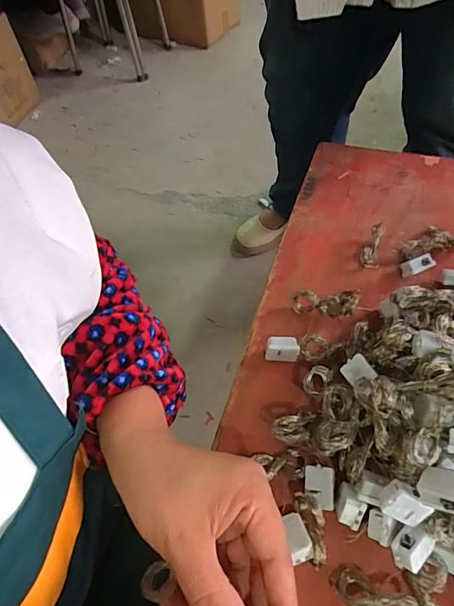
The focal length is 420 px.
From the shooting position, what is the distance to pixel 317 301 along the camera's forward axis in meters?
0.38

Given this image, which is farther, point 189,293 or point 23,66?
point 23,66

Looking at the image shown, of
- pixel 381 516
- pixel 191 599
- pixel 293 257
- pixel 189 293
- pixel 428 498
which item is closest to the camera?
pixel 191 599

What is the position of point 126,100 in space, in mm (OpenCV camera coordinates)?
(-372, -752, 1556)

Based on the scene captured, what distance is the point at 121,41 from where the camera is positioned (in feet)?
5.72

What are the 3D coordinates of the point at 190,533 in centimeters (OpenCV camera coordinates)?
(-2.0, 12.3, 22.9)

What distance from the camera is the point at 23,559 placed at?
22.2 centimetres

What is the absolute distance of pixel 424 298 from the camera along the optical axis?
0.31 m

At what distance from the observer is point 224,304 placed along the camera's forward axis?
1.03 meters

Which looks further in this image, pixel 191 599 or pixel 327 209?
pixel 327 209

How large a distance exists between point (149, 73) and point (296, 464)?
65.88 inches

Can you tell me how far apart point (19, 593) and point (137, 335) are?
6.45 inches

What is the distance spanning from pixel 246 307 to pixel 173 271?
22.3 centimetres

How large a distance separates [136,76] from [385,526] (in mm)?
1751

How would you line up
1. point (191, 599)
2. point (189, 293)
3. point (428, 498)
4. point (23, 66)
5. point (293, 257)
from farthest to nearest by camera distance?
point (23, 66) > point (189, 293) > point (293, 257) > point (428, 498) > point (191, 599)

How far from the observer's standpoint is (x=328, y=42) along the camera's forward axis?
0.52 metres

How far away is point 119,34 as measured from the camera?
171.9 cm

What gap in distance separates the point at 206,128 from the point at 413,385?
1.36 meters

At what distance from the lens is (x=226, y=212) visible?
1.21 m

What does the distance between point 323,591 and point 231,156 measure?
1.30 m

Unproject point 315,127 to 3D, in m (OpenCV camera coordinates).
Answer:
(0.155, -0.307, 0.731)

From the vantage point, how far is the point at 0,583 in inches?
8.25

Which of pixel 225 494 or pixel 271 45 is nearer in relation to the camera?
pixel 225 494
